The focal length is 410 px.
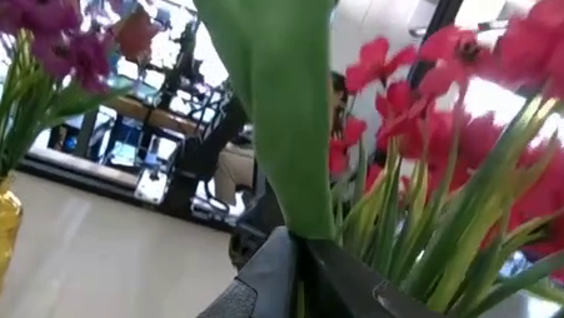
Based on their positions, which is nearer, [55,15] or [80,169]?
[55,15]

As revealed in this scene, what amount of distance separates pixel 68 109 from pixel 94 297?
240 mm

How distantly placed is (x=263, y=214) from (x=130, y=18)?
21.1 cm

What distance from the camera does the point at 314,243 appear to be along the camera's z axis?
3.74 inches

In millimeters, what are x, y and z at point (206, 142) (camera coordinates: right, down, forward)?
(-131, -29, 701)

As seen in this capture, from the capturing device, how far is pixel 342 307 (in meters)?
0.07

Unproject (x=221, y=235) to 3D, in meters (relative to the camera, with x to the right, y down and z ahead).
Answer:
(-0.120, 0.153, 0.794)

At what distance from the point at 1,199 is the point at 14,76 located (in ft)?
0.38

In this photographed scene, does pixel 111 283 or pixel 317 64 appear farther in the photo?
pixel 111 283

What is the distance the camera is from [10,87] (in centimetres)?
29.8

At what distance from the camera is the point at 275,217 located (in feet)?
1.27

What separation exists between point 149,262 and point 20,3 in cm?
40.9

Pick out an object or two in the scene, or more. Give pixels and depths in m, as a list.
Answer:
- broad green leaf (289,100): 0.097 m

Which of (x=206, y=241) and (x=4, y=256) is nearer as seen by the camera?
(x=4, y=256)

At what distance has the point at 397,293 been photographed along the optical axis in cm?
7.0

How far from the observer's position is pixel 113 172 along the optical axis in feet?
2.72

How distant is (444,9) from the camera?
0.70 meters

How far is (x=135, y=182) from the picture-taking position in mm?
821
